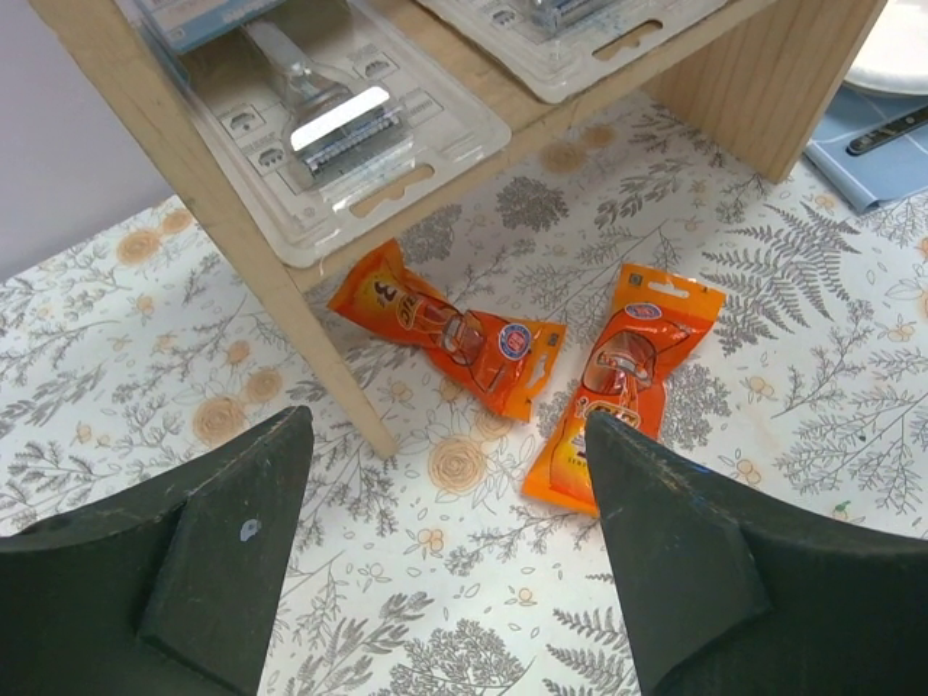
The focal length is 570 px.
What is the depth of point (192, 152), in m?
0.15
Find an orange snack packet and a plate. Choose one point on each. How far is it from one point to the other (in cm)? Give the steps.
Orange snack packet: at (500, 358), depth ≈ 38.6 cm
Plate: at (891, 65), depth ≈ 47.7 cm
Offset across the image ≈ 42.0 cm
Depth offset = 47.7 − 38.6 = 9.1 cm
Straight-line distance = √(offset across the image² + depth offset²) = √(42.0² + 9.1²) = 43.0 cm
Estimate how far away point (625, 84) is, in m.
0.24
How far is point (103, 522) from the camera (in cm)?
7.4
